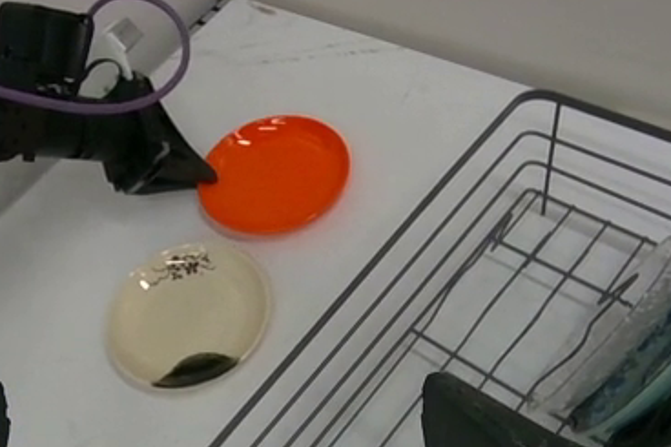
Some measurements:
| sideways alignment to the grey-teal patterned plate at (670, 353) | 0.243m to the right |
| approach-axis distance from fingertips to the grey-teal patterned plate at (670, 353) | 0.148m |
